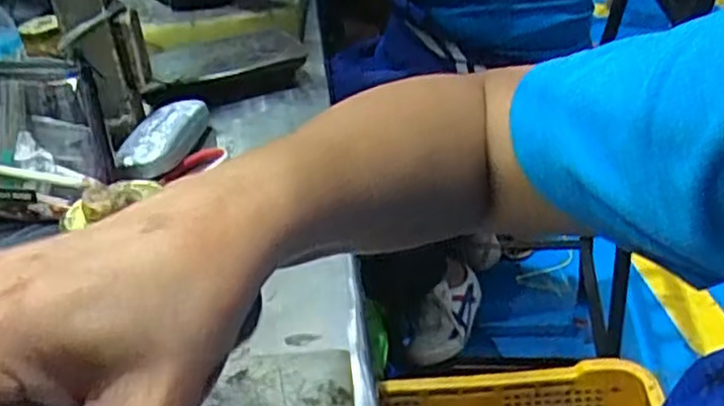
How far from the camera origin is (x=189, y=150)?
782mm

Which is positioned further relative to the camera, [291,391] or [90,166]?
[90,166]

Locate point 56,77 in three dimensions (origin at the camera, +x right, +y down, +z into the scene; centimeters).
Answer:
(-27.4, -11.3, 65.3)

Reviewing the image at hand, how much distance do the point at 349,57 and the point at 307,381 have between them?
92.8 cm

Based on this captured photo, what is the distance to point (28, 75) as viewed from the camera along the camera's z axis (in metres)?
0.643

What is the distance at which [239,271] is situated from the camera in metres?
0.205

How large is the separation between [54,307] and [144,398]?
0.103 ft

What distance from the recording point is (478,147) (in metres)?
0.344

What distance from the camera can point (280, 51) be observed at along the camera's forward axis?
91.8 centimetres

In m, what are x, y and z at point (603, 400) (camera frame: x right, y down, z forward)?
(0.342, 0.280, 1.032)

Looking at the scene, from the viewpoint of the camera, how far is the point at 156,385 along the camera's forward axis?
182mm

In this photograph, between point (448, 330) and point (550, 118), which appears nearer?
point (550, 118)

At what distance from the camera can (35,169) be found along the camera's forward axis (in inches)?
26.41

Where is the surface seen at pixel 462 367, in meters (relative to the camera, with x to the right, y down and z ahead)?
(0.180, 0.294, 1.304)

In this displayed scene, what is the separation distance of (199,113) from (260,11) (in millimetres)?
287

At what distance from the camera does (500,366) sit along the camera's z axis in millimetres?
1309

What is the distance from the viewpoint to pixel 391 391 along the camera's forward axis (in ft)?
3.519

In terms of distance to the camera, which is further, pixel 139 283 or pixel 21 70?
pixel 21 70

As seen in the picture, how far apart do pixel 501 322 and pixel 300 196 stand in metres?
1.513

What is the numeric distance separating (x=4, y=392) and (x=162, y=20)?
3.205ft

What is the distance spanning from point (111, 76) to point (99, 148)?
9.1 centimetres

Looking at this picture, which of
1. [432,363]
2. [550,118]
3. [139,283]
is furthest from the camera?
[432,363]

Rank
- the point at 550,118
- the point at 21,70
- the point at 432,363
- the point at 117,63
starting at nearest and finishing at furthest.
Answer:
1. the point at 550,118
2. the point at 21,70
3. the point at 117,63
4. the point at 432,363
